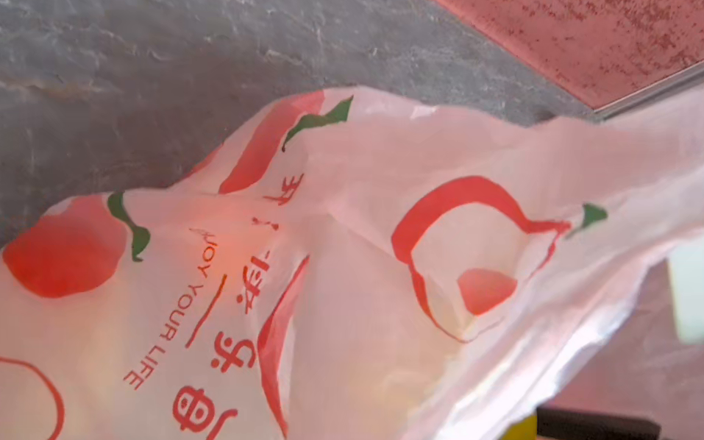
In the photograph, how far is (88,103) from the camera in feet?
0.855

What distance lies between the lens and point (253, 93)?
0.346 meters

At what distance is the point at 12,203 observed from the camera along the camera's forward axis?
222 mm

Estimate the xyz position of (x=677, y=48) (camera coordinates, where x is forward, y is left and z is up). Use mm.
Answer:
(736, -440, 220)

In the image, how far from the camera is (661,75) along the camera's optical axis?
791 mm

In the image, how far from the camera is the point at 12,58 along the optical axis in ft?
0.786

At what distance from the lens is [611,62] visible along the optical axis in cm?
74.8

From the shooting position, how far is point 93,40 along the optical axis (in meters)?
0.273

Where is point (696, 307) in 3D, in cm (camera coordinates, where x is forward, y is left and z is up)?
(13.6, -8.5, -2.0)

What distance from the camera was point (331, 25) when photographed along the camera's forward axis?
1.407 feet

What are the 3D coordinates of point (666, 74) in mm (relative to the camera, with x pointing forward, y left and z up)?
(787, -454, 201)

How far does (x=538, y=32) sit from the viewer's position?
674mm
